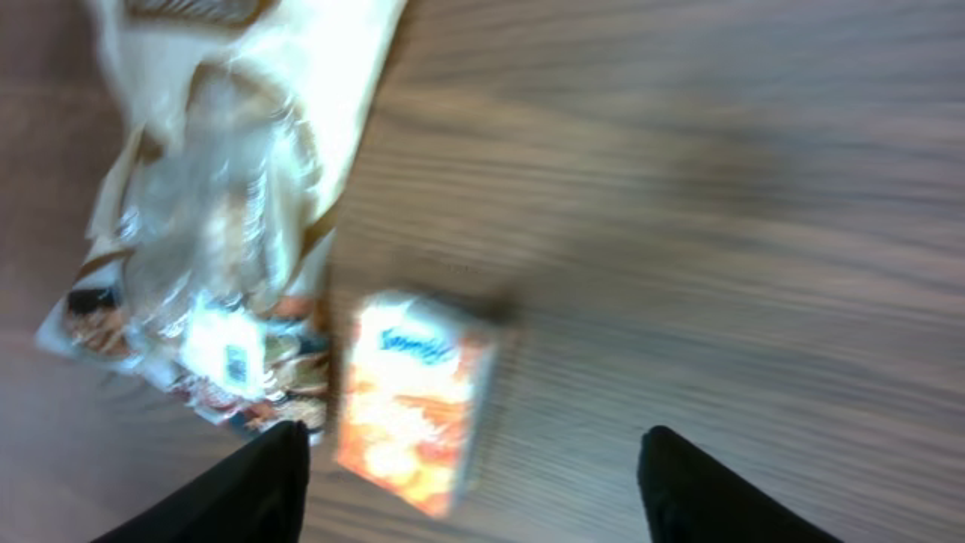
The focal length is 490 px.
<question>How much lateral travel brings the tool tip in line with the packet near (419,359)?</question>
<answer>Left 2.1 centimetres</answer>
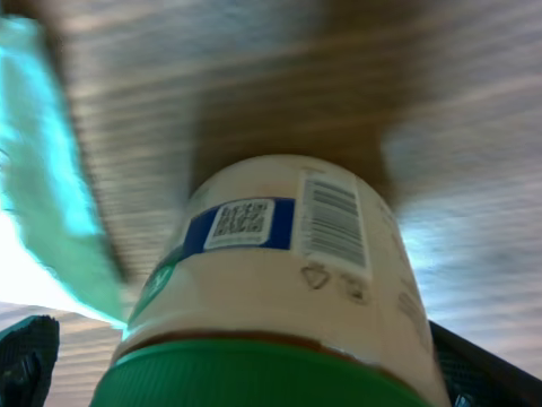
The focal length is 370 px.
<question>How much lateral travel brings the tool tip in line with the green ribbed cap near (199,372)?</question>
<answer>Left 0.5 centimetres</answer>
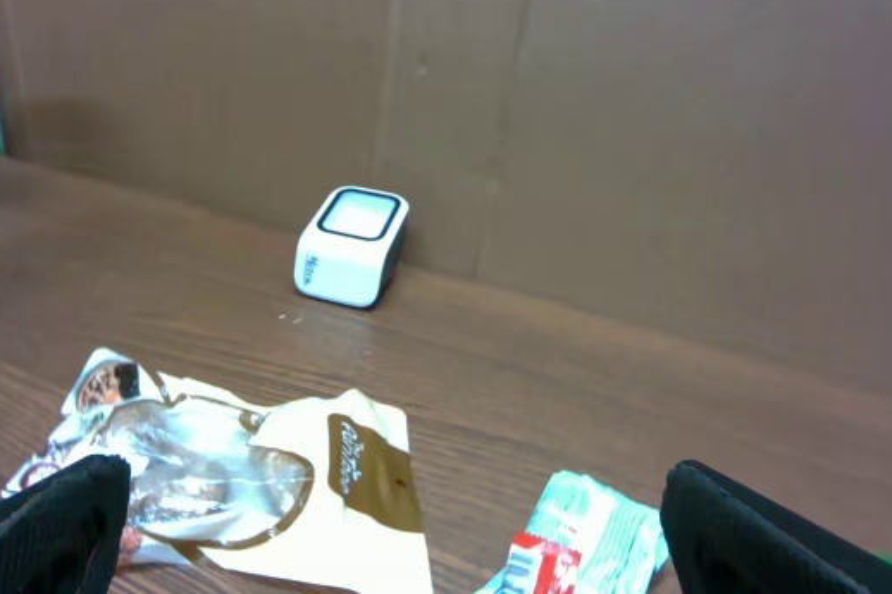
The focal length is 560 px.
<question>How much lateral travel brings the tool tip in line with the teal packet near (584,517)?</question>
<answer>Right 10.3 centimetres</answer>
